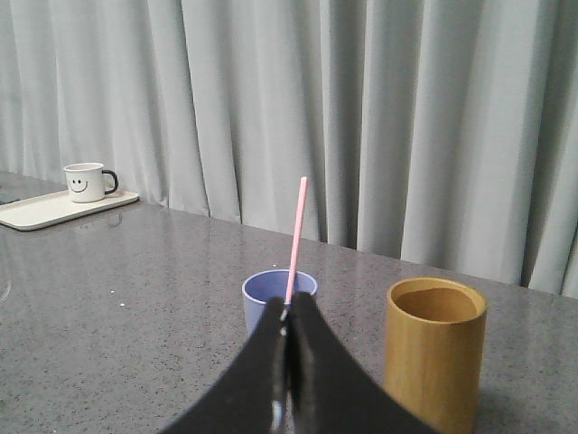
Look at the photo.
Q1. Find the distance between the white smiley mug at (86, 181) and the camera. Answer in mm. Just the number.
A1. 1137

Q2. More than 2000mm between the camera and the pale tray at (54, 210)? True or false?
A2. False

Q3. In terms of depth, which comes first from the camera: the spot at pixel (375, 417) or the spot at pixel (183, 327)?
A3. spot at pixel (375, 417)

Q4. how far away is the spot at pixel (499, 266) from the camera in this shot
Answer in mm. Just the number.
A4. 690

Q5. Please identify which of the spot at pixel (345, 96) and the spot at pixel (152, 417) is nearest the camera.
A5. spot at pixel (152, 417)

Q6. I'm wondering how far the white smiley mug at (86, 181) is from the pale tray at (54, 210). Answer in mm. Just the number.
A6. 103

Q7. Which has the larger distance to the camera, the spot at pixel (488, 194) or the spot at pixel (176, 181)?
A7. spot at pixel (176, 181)

